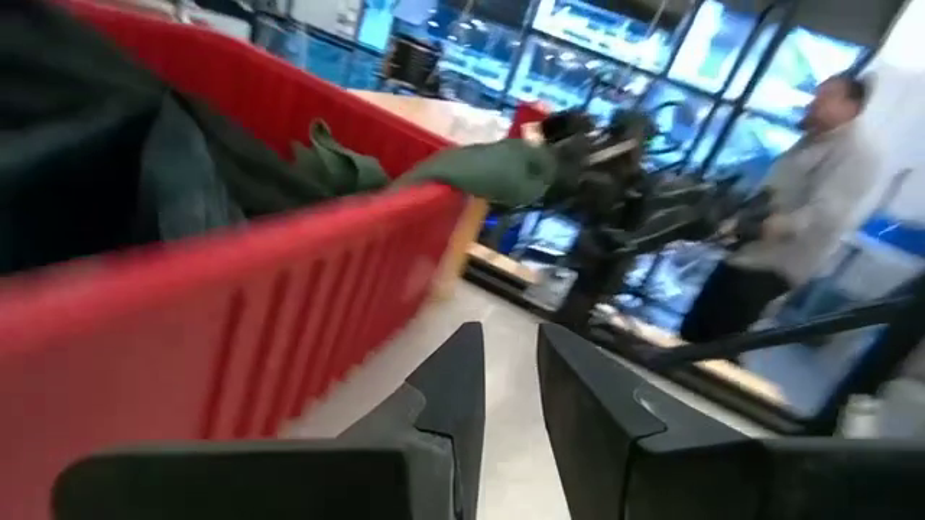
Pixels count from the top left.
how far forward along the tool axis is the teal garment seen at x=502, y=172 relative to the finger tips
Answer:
roughly 13.3 in
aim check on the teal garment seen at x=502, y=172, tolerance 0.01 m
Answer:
nope
